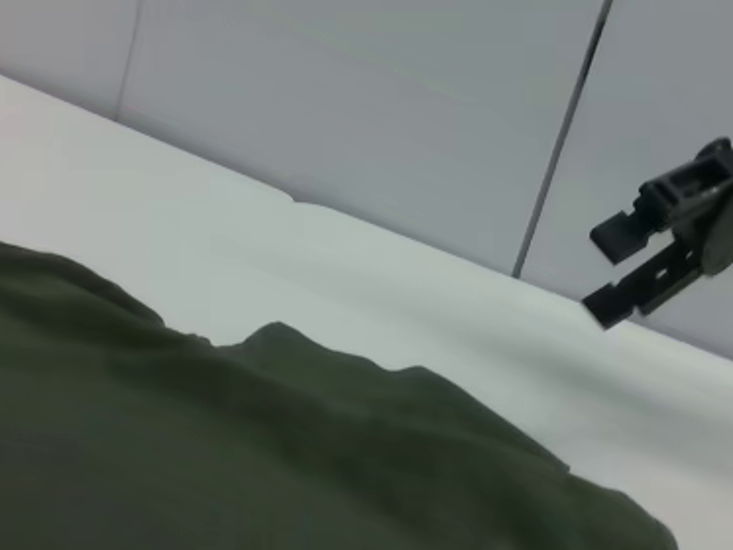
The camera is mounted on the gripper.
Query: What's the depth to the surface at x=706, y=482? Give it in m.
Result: 0.633 m or so.
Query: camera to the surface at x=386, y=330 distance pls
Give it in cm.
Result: 71.6 cm from the camera.
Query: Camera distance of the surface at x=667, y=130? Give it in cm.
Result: Close to 84.7 cm.
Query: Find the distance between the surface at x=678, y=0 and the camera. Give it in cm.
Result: The camera is 82.7 cm from the surface at x=678, y=0.
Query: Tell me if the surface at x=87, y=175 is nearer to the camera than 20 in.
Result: No
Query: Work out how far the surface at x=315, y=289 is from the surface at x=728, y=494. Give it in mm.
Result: That's roughly 270 mm.
